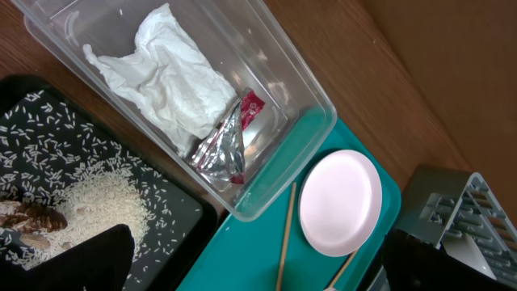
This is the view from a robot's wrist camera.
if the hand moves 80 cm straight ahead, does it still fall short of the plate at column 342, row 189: No
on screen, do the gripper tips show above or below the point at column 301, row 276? Above
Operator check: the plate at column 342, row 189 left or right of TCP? Right
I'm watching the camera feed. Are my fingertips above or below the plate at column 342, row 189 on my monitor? Below
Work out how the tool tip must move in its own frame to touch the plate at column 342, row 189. Right 15.0 cm / down 20.7 cm / forward 32.2 cm
